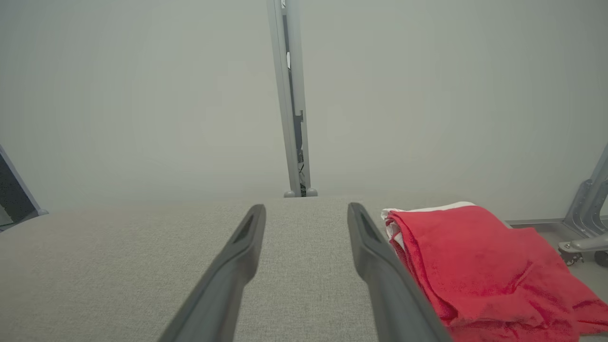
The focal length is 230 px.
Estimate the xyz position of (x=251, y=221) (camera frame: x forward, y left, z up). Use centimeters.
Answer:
(10.2, 2.2, -1.4)

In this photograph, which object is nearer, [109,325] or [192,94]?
[109,325]

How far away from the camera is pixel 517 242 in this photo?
10.41 inches

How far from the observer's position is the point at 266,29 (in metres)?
0.621

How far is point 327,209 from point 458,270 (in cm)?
25.0

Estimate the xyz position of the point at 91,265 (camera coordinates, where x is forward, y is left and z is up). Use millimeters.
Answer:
(353, 328, -120)

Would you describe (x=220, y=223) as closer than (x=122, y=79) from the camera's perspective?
Yes

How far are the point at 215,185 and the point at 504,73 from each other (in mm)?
939

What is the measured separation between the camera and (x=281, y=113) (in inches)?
27.98

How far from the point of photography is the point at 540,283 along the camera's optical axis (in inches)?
8.92

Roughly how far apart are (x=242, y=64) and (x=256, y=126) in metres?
0.172

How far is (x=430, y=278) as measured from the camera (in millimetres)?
213

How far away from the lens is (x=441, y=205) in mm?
442

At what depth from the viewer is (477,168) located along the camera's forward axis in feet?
2.448

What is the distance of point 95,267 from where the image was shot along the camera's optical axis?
1.140ft

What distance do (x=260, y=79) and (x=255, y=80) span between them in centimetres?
1.6

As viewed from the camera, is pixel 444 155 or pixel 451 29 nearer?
pixel 451 29

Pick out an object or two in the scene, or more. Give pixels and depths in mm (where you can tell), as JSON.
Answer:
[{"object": "caster", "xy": [571, 258]}, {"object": "garment", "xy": [475, 266], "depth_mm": 236}]
